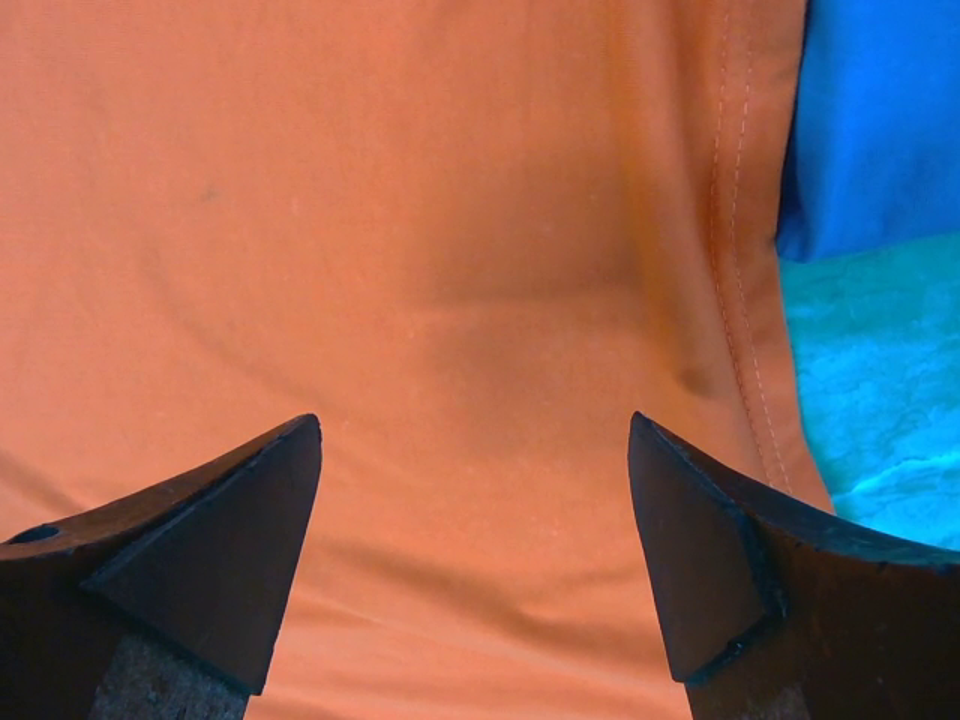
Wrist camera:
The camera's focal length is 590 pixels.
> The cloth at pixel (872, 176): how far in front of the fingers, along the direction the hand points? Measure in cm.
3.6 centimetres.
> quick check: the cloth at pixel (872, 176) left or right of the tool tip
Right.
